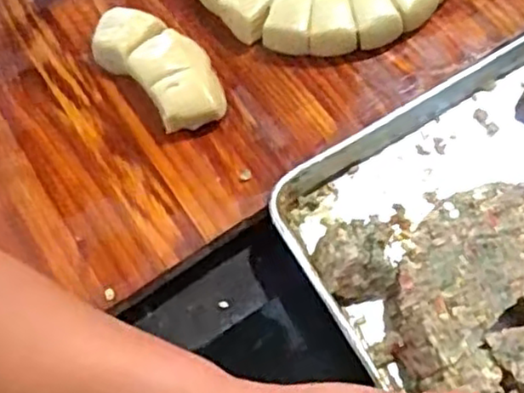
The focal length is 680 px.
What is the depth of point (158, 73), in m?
0.662
